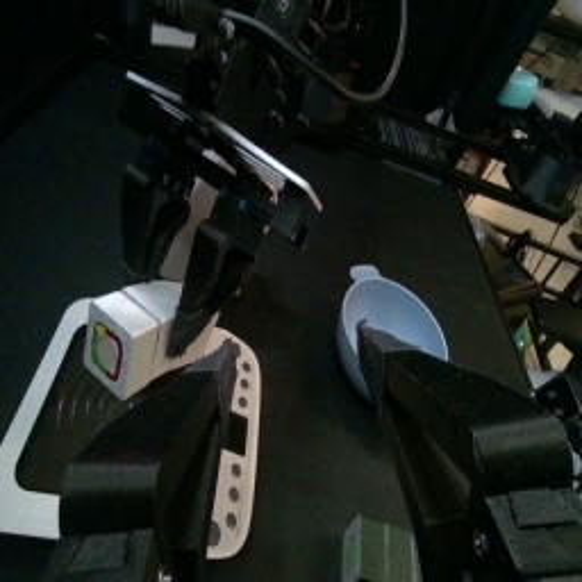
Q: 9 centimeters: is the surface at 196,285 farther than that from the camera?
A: Yes
